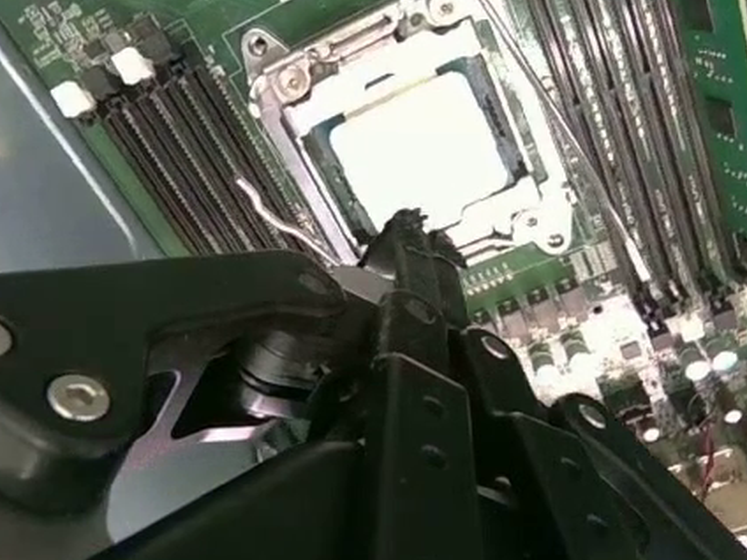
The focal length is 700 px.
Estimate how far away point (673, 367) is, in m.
0.250
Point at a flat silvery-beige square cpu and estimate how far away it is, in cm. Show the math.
Pixel: (421, 147)
Opposite edges: (354, 192), (489, 127)
Size in pixels = √((489 - 354)² + (192 - 127)²) = 150 px
Real size ≈ 4.3 cm
Depth = focal length · real size / size in pixels = 700 · 4.3 / 150 = 20.1 cm
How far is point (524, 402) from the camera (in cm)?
11.1
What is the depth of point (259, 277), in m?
0.104
